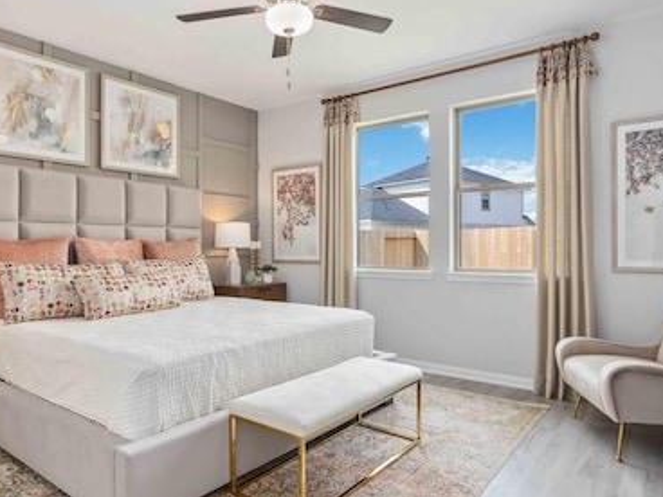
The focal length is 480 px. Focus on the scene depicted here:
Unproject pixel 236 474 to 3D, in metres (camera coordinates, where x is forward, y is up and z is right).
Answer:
(2.24, -1.07, -0.45)

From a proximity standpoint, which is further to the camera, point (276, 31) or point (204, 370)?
point (276, 31)

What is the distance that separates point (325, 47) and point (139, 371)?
301 centimetres

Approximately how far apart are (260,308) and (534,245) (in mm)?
2287

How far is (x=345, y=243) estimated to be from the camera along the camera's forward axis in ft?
15.9

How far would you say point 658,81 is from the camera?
3.47m

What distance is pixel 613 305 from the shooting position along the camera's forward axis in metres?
3.63

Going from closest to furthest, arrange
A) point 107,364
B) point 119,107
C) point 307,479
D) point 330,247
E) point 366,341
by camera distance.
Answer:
point 107,364 → point 307,479 → point 366,341 → point 119,107 → point 330,247

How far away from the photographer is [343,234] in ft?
15.9

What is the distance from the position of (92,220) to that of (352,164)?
8.13 feet

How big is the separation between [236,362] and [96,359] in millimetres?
638

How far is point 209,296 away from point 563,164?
117 inches

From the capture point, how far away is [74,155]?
379cm

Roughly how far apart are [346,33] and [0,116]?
262cm

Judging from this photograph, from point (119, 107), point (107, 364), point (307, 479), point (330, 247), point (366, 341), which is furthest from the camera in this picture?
point (330, 247)

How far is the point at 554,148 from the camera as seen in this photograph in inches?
149

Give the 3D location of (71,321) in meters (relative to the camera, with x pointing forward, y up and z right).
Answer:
(2.84, -0.45, -1.60)

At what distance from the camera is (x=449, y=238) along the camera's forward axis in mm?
4365

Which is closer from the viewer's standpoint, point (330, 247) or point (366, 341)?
point (366, 341)

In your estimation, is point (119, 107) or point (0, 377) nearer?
point (0, 377)

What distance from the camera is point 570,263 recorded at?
3718 mm

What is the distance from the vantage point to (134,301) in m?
3.16

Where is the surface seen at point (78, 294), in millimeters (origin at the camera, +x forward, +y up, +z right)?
(3025, -300, -1660)
